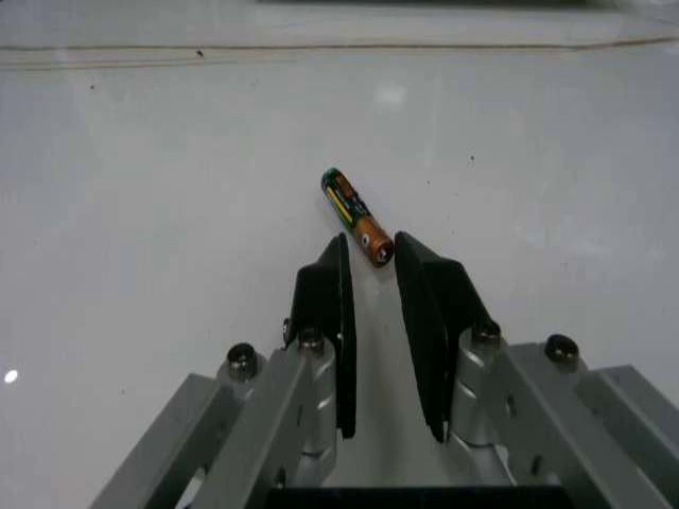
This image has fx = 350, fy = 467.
farther of pixel (x=446, y=99) and pixel (x=103, y=270): pixel (x=446, y=99)
Euclidean the small green-and-orange battery at (x=358, y=216)–pixel (x=505, y=215) (cm): 6.3
farther from lens, pixel (x=630, y=40) or pixel (x=505, y=215): pixel (x=630, y=40)
